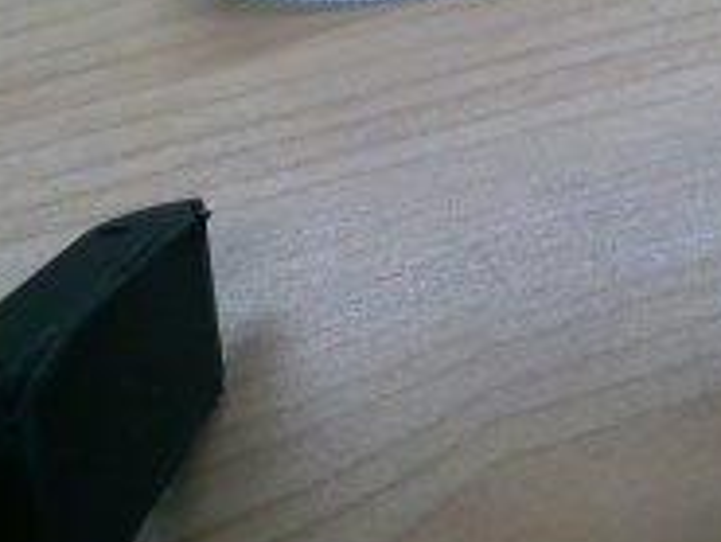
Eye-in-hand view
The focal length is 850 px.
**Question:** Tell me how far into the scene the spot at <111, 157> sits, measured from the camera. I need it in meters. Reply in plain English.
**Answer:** The camera sees the spot at <111, 157> at a depth of 0.121 meters.

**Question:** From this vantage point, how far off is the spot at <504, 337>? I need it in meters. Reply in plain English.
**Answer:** Along the camera's viewing axis, the spot at <504, 337> is 0.103 meters out.

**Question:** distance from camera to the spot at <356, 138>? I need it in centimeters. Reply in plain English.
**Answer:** Along the camera's viewing axis, the spot at <356, 138> is 11.7 centimeters out.

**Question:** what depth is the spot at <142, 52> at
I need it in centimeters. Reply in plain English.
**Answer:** The range from the camera to the spot at <142, 52> is 12.8 centimeters.

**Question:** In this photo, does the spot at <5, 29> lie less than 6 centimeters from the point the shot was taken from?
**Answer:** nope

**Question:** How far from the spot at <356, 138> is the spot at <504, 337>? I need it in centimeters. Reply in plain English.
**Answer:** The distance of the spot at <504, 337> from the spot at <356, 138> is about 3.5 centimeters.

